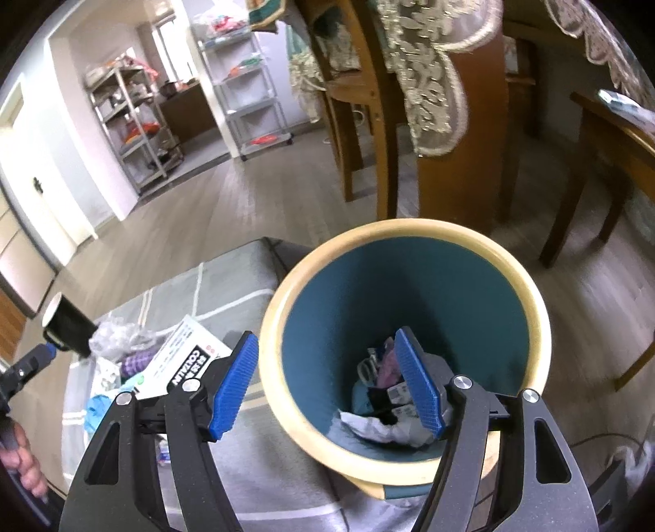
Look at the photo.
(1) Between the spot at pixel (402, 168) and the spot at pixel (471, 188), which is nearer the lens?
[A] the spot at pixel (402, 168)
[B] the spot at pixel (471, 188)
Solution: B
(2) In this picture, how far from the camera is the spot at pixel (381, 372)?
[A] 36 centimetres
[B] 53 centimetres
Solution: A
(3) Tell me if the spot at pixel (456, 204) is nearer to the camera than 70 centimetres.
[A] Yes
[B] No
Solution: A
(4) Is the spot at pixel (504, 208) in excess of 40 centimetres from the lens?
[A] No
[B] Yes
Solution: B
(5) What's the range from the camera to the spot at pixel (523, 184)?
[A] 258 centimetres
[B] 67 centimetres
[C] 131 centimetres
Solution: B
(6) I want to know how far the spot at pixel (459, 226) is from the spot at pixel (456, 204).
[A] 7 centimetres
[B] 13 centimetres
Solution: A
(7) If I'm looking through this camera, how far away is the spot at pixel (459, 226)?
[A] 35 centimetres
[B] 24 centimetres
Solution: B
